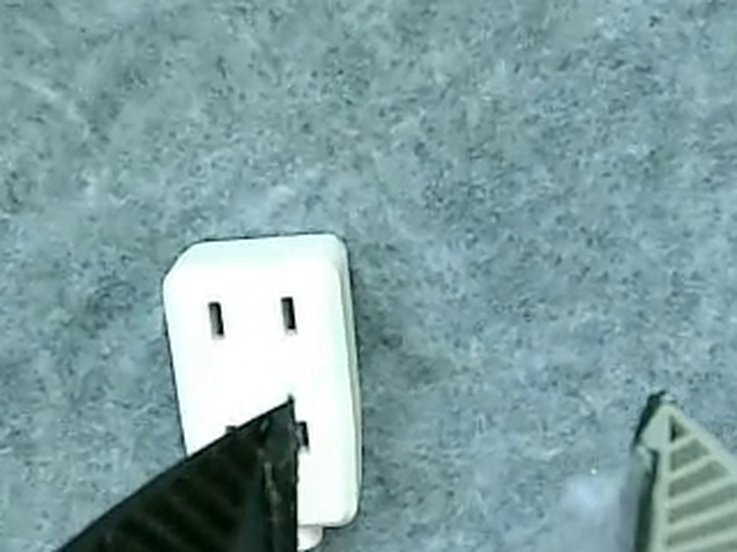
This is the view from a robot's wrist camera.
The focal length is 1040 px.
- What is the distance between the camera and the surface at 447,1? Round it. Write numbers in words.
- seventeen centimetres
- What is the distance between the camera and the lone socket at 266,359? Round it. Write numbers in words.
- seventeen centimetres
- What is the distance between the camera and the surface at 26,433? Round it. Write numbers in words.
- twenty centimetres
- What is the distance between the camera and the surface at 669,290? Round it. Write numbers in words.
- nineteen centimetres
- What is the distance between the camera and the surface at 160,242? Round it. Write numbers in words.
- nineteen centimetres
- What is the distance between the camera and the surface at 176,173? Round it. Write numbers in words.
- eighteen centimetres
